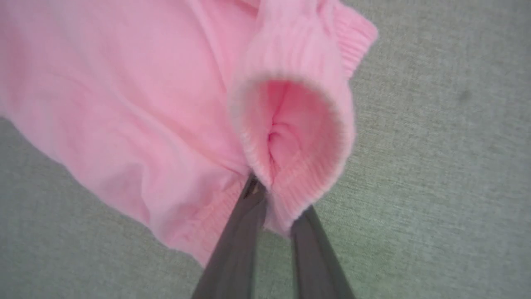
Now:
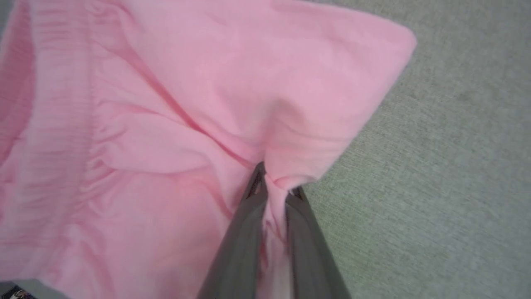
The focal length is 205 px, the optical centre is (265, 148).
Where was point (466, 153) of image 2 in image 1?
[387, 135]
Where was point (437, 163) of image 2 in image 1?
[355, 153]
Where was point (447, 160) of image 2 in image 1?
[367, 147]
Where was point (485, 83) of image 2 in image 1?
[396, 55]
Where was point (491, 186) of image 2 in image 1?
[427, 165]
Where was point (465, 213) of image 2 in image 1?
[401, 201]
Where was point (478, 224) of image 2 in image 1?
[420, 210]
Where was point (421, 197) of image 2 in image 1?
[346, 193]
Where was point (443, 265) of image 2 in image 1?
[389, 262]
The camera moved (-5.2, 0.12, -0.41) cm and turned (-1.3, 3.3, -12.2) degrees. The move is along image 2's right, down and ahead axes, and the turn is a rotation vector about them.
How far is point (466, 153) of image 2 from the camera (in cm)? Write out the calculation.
In image 1: (387, 135)
Lens distortion: too large to triangulate
Depth ≈ 10.4 cm
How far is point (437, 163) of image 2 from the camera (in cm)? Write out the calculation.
In image 1: (355, 153)
Lens distortion: small
With the camera's turn undone = (355, 153) rotated by (1.3, -3.3, 12.2) degrees = (339, 166)
Disparity in x = 339 - 437 = -98 px
Pixels from centre = 339 - 265 = 74 px
Depth = (focal length × move right - pixels from centre × move ahead) / disparity = (205 × (-5.2) - 74 × (-0.41)) / (-98) = (-1066 - (-30.34)) / (-98) = -1035.66 / (-98) = 10.6 cm
